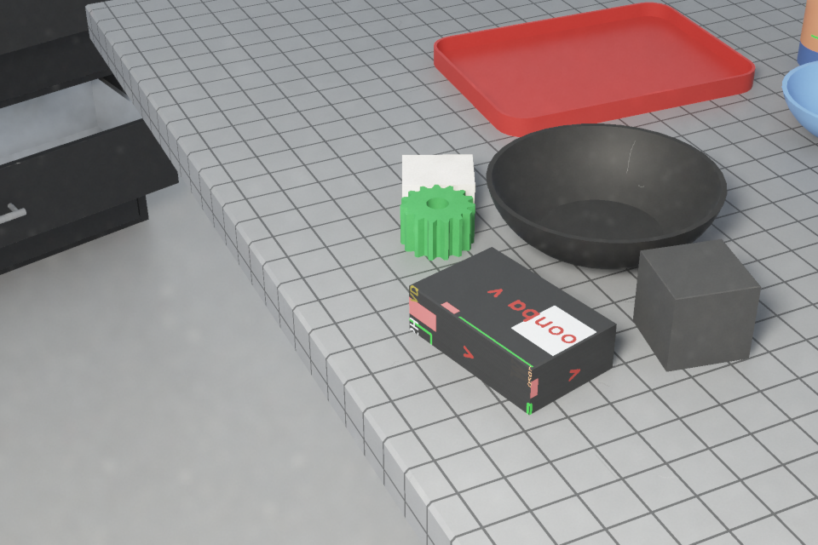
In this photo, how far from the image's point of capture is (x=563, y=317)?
0.62m

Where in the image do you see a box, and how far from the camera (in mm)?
(512, 329), 608 mm

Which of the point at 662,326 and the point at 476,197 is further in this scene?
the point at 476,197

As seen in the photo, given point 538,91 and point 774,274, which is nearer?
point 774,274

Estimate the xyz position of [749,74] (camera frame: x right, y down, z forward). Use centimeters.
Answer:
(22.3, -13.0, 86.4)

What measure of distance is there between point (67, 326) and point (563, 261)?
5.240ft

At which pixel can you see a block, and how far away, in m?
(695,304), 0.606 m

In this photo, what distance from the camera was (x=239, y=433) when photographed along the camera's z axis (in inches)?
75.78

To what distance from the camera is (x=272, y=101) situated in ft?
2.84

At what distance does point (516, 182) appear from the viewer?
0.73 m

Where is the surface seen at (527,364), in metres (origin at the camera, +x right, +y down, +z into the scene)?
(0.053, 0.041, 0.586)

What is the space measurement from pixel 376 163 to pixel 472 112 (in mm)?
90

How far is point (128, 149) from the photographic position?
2103 millimetres

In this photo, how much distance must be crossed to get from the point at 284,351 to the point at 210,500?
13.52 inches

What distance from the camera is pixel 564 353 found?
0.59 meters

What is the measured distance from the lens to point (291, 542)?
5.713ft

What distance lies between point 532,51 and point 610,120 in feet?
0.35

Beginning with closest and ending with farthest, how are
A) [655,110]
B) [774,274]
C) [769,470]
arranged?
[769,470] → [774,274] → [655,110]

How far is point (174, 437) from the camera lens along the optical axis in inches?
75.51
